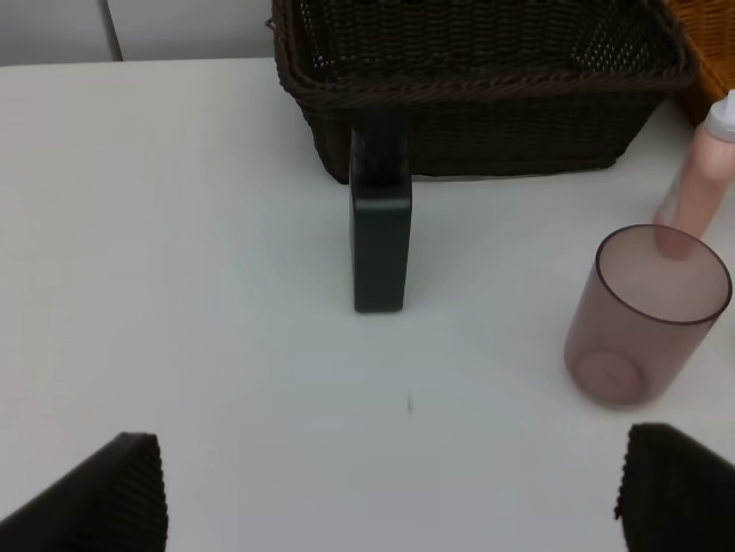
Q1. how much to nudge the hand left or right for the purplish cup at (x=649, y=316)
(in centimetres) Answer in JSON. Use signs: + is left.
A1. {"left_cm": -13.6}

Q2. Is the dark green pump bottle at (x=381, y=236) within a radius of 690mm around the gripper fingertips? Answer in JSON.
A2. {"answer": true}

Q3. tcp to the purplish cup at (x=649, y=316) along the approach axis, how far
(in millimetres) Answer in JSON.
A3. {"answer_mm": 213}

